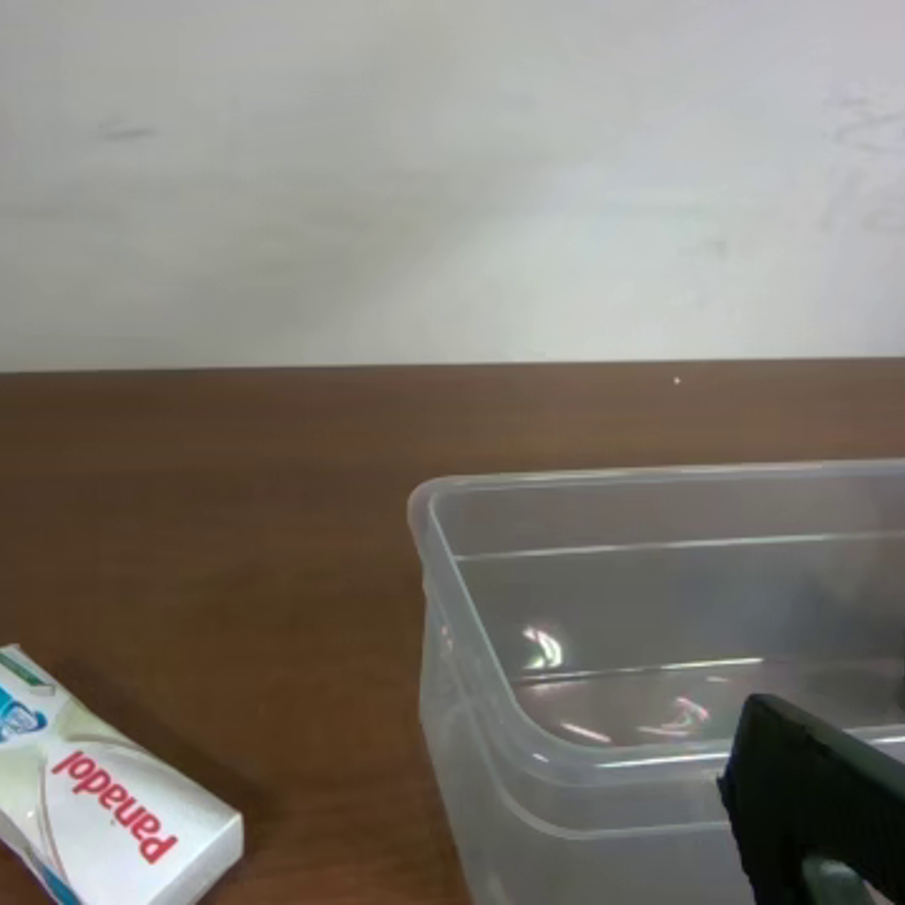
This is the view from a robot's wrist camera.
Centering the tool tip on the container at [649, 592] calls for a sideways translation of 124 millimetres to the right.
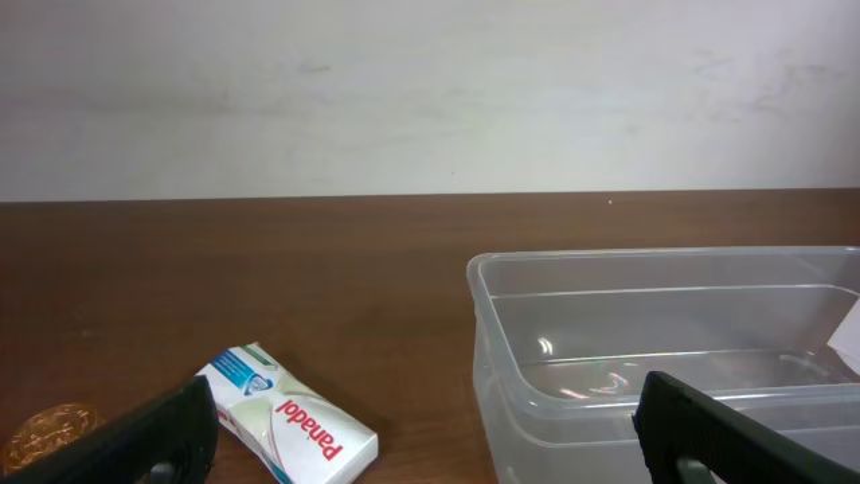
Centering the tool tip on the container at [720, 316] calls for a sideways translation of 231 millimetres to the right.
